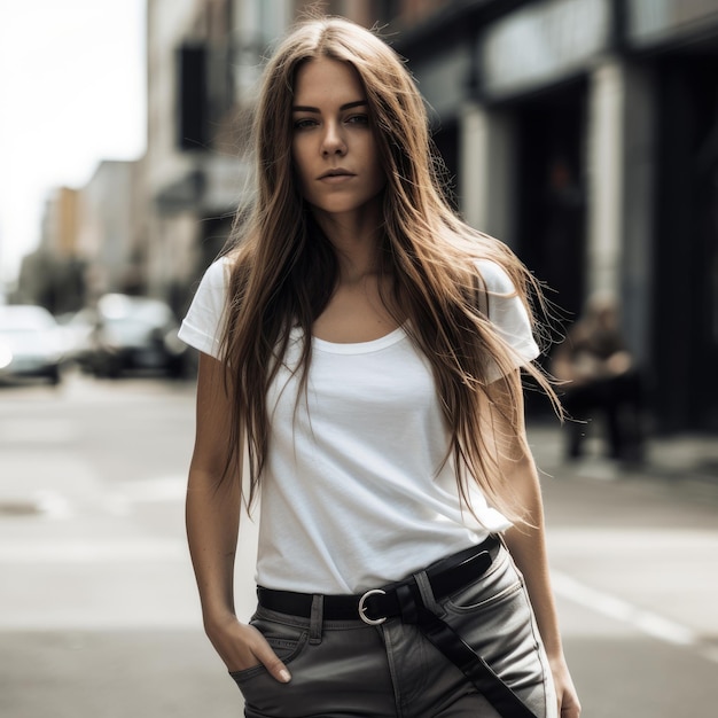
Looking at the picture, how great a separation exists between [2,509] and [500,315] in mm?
9493

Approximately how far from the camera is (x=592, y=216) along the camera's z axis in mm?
17531

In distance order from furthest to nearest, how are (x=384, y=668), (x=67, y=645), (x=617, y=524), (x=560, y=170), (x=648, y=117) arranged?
(x=560, y=170), (x=648, y=117), (x=617, y=524), (x=67, y=645), (x=384, y=668)

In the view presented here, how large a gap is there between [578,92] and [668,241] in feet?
10.8

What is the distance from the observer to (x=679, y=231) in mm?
16703

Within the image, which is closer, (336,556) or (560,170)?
(336,556)

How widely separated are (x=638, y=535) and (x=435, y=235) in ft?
25.0

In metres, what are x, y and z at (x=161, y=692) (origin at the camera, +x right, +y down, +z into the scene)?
(-0.77, 1.31, 5.77)

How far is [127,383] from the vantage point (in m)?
34.9

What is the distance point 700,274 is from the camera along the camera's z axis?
55.1 feet

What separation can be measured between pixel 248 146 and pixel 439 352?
2.82 ft

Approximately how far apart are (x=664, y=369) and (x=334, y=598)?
14.9 meters

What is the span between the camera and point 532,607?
8.54ft

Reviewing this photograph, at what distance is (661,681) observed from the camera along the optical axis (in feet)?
19.3

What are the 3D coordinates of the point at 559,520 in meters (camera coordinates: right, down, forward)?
(1.43, 1.15, 10.52)

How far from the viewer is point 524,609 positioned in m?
2.49

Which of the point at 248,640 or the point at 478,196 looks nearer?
the point at 248,640

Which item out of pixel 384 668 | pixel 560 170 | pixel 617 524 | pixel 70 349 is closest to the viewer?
pixel 384 668

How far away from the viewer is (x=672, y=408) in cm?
1677

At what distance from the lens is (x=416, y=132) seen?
8.37 feet

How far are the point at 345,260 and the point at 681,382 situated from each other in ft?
48.2

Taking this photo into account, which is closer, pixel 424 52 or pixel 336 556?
pixel 336 556

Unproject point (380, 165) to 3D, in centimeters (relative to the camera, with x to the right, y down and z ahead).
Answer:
(4, -33, 253)
